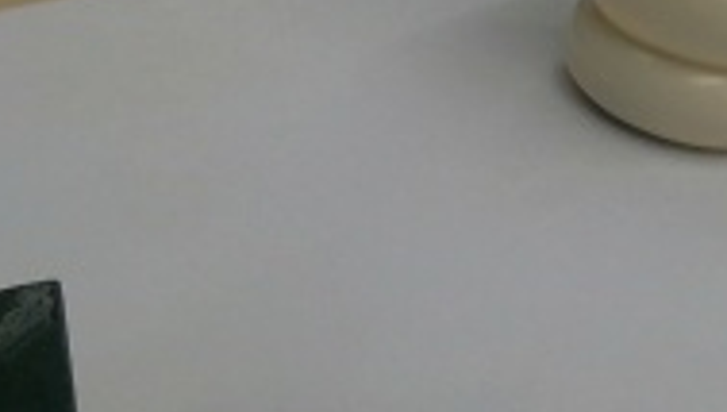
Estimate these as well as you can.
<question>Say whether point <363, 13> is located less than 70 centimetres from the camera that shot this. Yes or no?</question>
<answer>yes</answer>
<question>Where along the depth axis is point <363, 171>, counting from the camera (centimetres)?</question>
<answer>Around 28.0 centimetres.</answer>
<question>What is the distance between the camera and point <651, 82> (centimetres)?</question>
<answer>The camera is 29.2 centimetres from point <651, 82>.</answer>
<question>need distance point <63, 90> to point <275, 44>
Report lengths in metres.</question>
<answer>I'd say 0.084 metres.</answer>
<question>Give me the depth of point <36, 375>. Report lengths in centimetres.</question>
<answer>7.8 centimetres.</answer>
